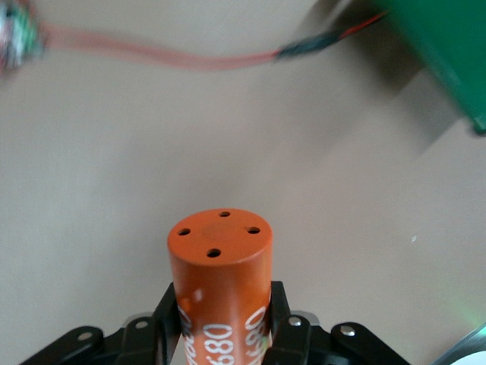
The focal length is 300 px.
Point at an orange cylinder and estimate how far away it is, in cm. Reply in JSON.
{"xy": [220, 247], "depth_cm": 11.4}
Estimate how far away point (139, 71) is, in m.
0.25
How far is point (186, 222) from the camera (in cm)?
13.3
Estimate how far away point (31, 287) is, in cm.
31.2
